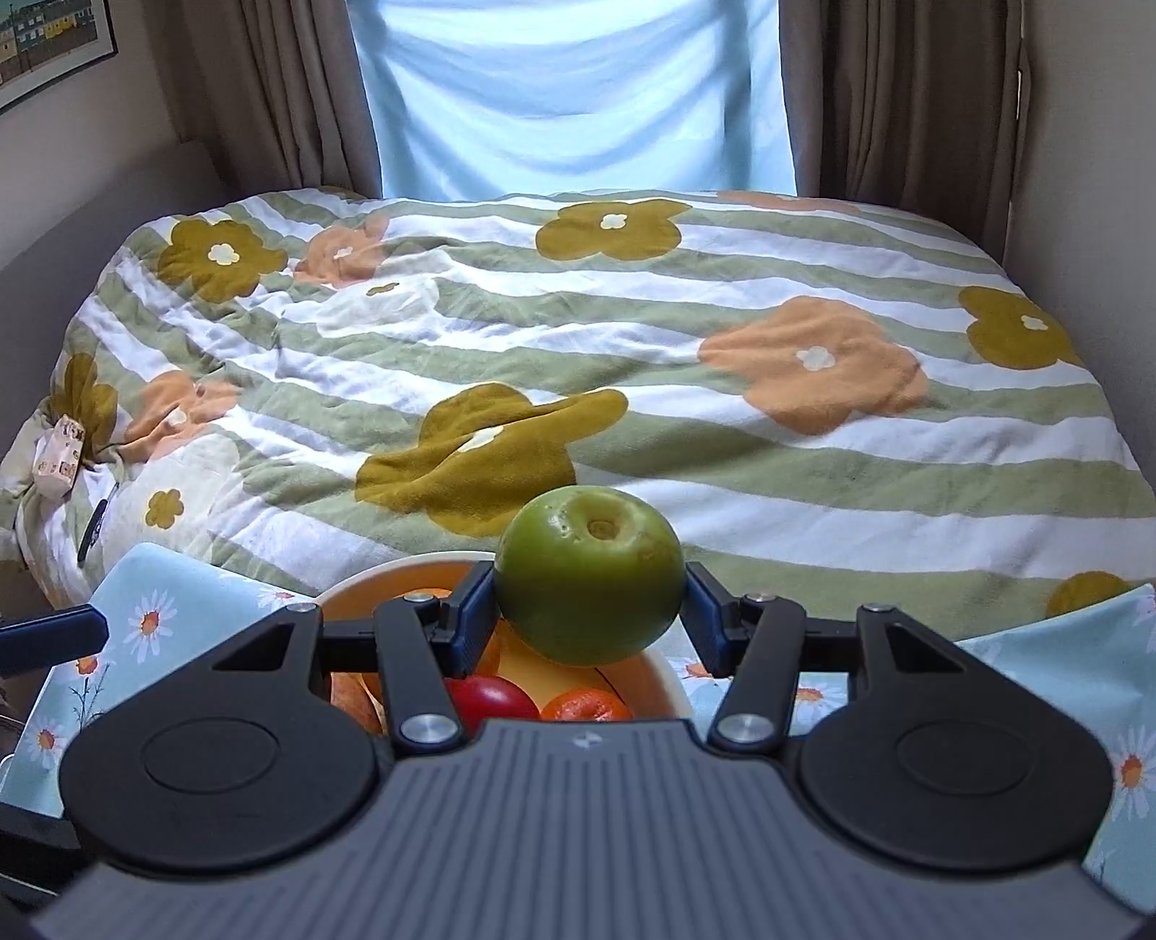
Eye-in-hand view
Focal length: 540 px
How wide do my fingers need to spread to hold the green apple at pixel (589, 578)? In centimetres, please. 4.4
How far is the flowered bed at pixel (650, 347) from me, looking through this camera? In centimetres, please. 67.8
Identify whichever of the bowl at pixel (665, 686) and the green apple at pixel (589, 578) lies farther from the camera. bowl
